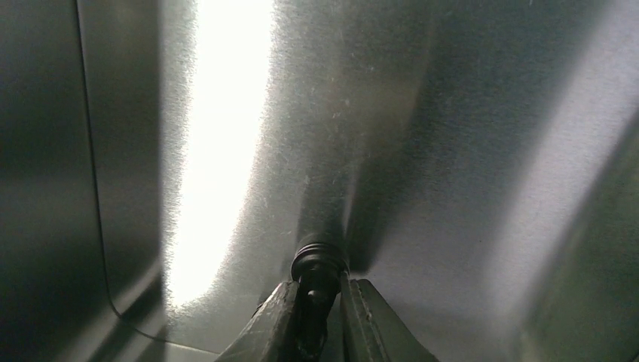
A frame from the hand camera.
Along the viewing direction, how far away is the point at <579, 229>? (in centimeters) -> 8.9 cm.
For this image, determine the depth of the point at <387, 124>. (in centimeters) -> 8.3 cm.
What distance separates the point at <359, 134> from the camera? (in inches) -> 3.3 in.
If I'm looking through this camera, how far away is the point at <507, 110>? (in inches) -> 3.1 in.
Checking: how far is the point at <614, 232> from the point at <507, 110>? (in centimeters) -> 4.9 cm.
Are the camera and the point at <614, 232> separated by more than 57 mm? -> Yep.
